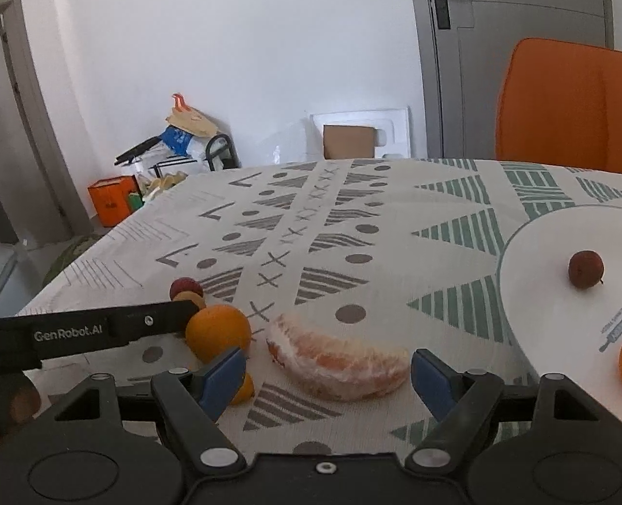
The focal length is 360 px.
distance camera to the dark fruit near 585,268: 7.0 inches
point 68,318 to the dark fruit near 585,268 dist: 11.0 inches
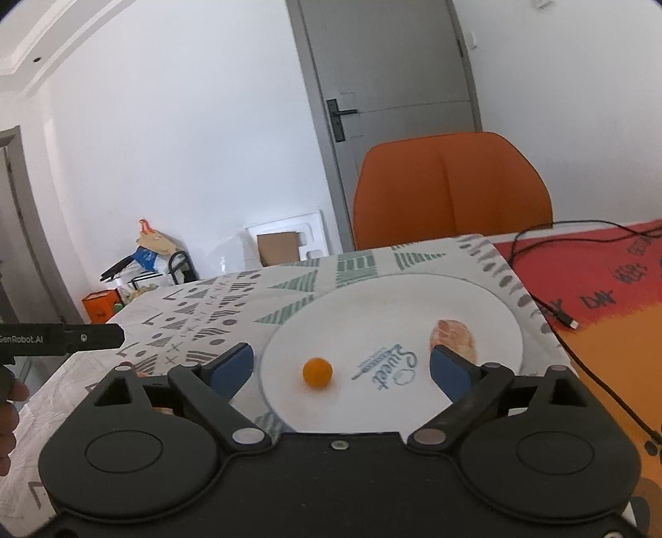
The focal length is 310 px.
distance camera to the small orange fruit near 317,371: 9.2 inches
the white plate near 468,298 to the small orange fruit near 317,371 dist: 5.8 inches
